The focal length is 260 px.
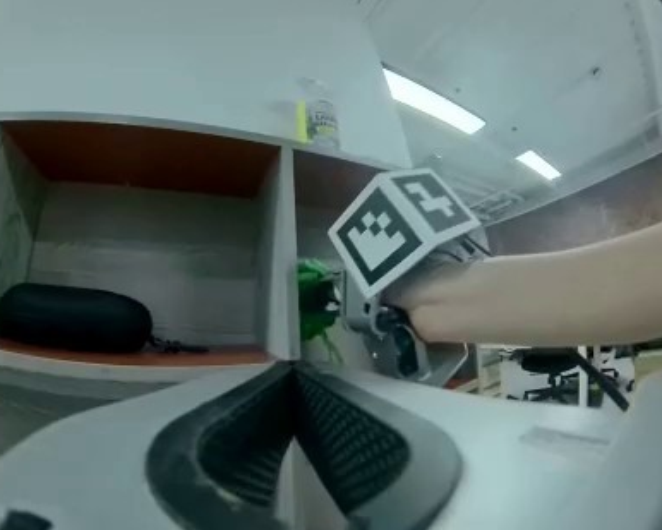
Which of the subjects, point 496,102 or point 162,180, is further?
point 496,102

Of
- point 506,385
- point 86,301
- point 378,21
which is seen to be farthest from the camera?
point 506,385

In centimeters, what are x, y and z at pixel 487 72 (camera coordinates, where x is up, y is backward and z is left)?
(161.8, -180.9, -145.7)

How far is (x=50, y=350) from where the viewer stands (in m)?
0.136

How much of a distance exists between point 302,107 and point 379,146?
0.693 ft

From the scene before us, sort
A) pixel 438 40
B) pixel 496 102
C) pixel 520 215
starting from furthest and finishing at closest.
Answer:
pixel 520 215, pixel 496 102, pixel 438 40

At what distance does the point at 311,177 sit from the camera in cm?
30.8

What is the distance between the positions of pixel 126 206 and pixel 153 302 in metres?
0.131

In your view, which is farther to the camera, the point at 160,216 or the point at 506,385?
the point at 506,385

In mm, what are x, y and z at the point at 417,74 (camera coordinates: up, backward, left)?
(1561, -1838, -788)

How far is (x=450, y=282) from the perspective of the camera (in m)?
0.177

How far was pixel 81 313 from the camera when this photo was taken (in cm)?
16.1

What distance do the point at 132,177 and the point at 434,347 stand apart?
37.6cm

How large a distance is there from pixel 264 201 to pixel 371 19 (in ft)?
6.292

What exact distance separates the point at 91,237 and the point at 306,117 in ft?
1.135

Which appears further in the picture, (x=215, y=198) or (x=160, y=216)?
(x=215, y=198)

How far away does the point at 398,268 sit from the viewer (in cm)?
17.3

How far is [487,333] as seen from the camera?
0.535 feet

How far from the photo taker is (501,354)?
2.577 meters

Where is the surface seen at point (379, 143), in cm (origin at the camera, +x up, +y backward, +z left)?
(25.4, -51.6, -11.0)

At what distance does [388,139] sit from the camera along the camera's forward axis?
1.755 ft

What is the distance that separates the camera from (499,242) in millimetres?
4929

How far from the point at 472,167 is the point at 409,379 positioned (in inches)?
157.62
